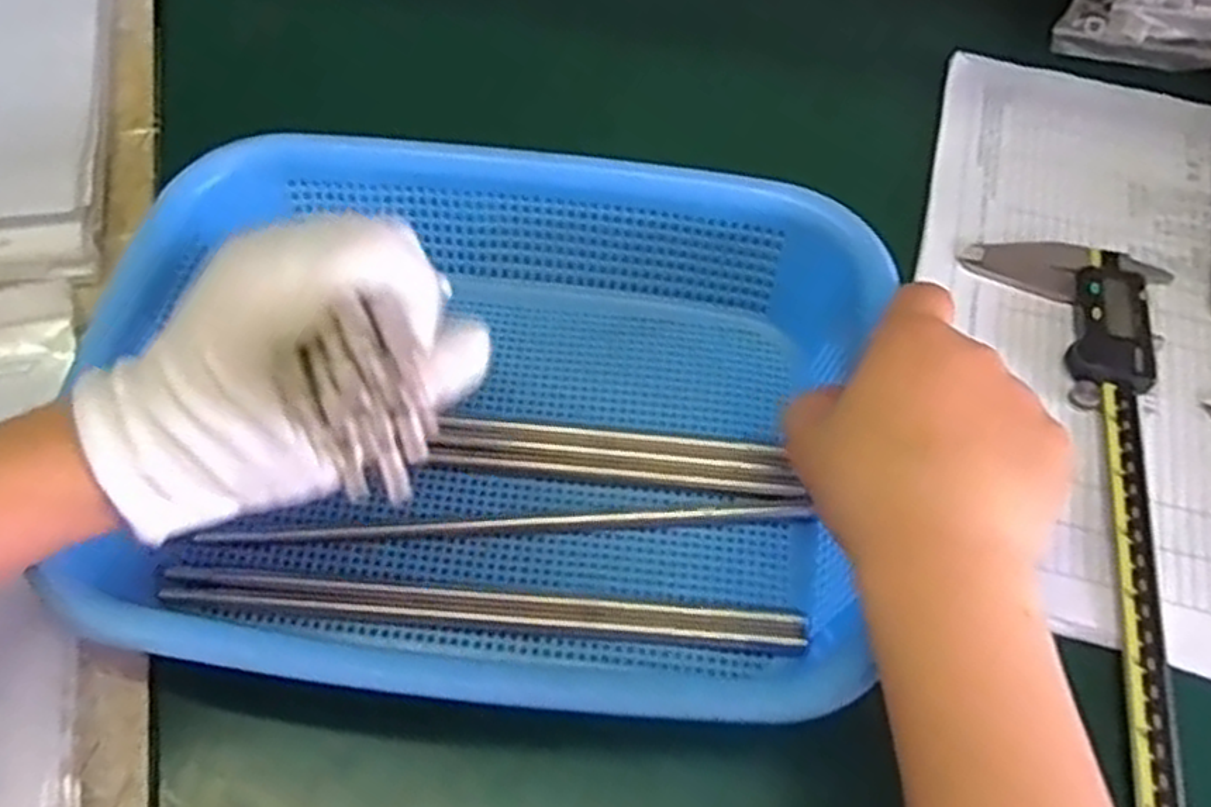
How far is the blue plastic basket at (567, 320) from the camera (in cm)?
38.2
